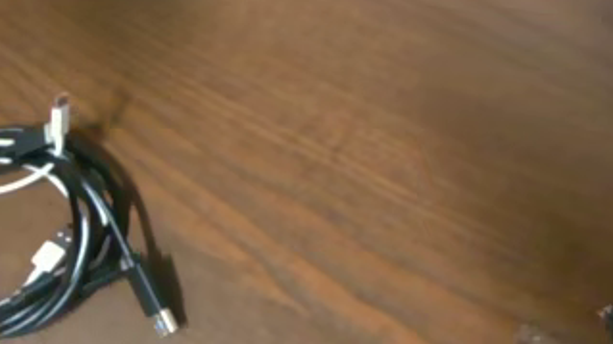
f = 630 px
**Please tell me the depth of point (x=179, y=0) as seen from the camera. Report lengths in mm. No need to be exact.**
411

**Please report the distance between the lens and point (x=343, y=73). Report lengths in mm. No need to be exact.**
387

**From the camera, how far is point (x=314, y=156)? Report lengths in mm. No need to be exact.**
369

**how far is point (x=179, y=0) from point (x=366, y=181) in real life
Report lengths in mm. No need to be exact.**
177

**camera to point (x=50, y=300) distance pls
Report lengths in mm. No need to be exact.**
329

